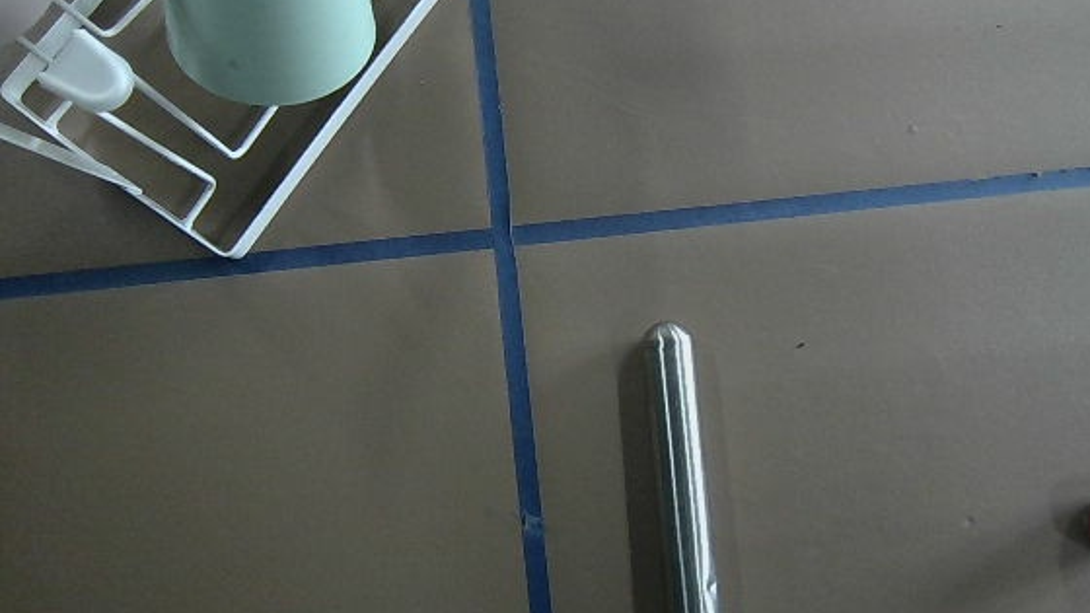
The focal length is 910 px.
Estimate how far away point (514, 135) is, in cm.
43.4
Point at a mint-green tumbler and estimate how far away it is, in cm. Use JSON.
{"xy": [269, 24], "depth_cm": 30.8}
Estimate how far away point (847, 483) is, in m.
0.427
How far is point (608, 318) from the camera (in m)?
0.427
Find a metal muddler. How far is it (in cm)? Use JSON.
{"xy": [668, 345], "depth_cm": 41.1}
